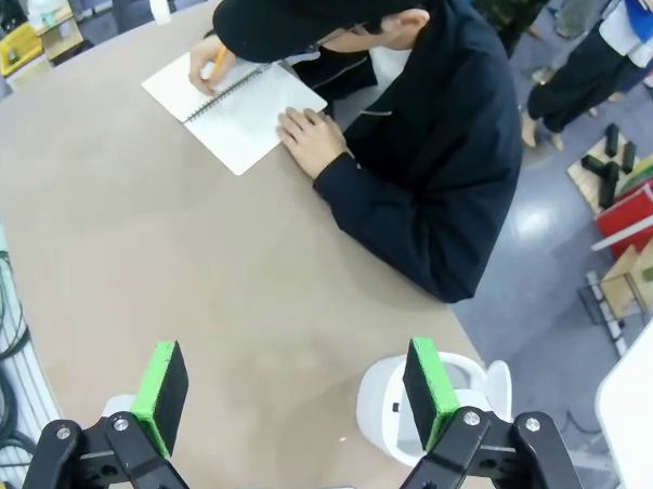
Operator: I want to know how far the point at x=269, y=201 is from the camera.
A) 984mm B) 592mm
Robot: B)
Operator: What's the camera's distance to the point at x=612, y=223?
A) 1171mm B) 1656mm
Robot: B)
Operator: Distance from the point at x=264, y=342 to the point at x=269, y=201?
A) 38mm B) 210mm C) 67mm D) 119mm
Robot: B)
Operator: What is the direct line distance between the point at x=612, y=223 and the point at x=48, y=360?
A) 4888mm B) 2252mm
Robot: B)
Operator: what is distance of the point at x=264, y=342 to the camera
A) 332mm B) 210mm C) 133mm D) 526mm
Robot: D)
Operator: For this image, determine the depth of the point at x=335, y=166.
A) 2745mm B) 1248mm C) 567mm
Robot: C)
Operator: How far does the point at x=239, y=288 sit from the point at x=636, y=441?
A) 825mm B) 375mm C) 171mm
Robot: A)
Operator: camera to the point at x=239, y=288 distance pls
A) 365mm B) 1212mm C) 812mm D) 545mm
Robot: D)
